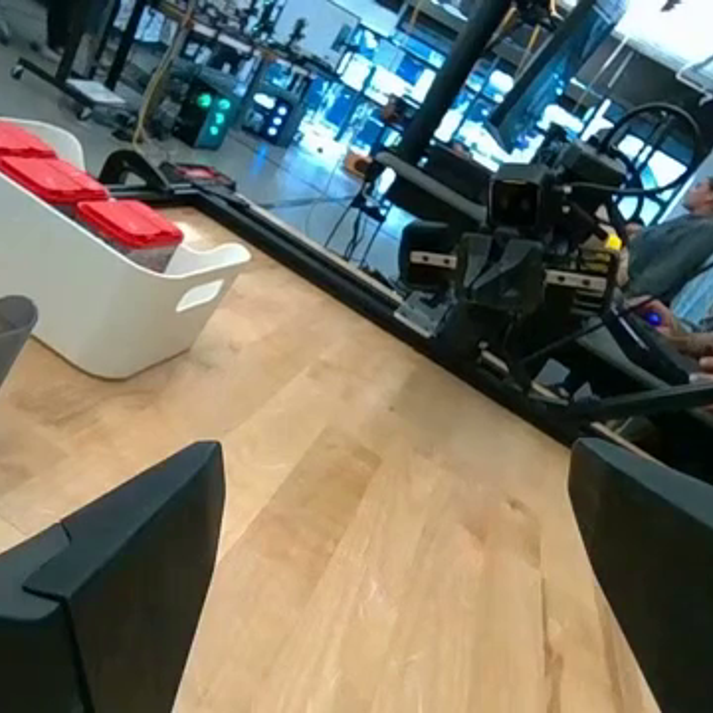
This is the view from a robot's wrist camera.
Question: Does the TCP fall short of the white bin at [123, 313] after 20 inches along its heading? (yes/no)
Answer: no

Question: Sideways adjustment for the white bin at [123, 313]?
Answer: 5 inches left

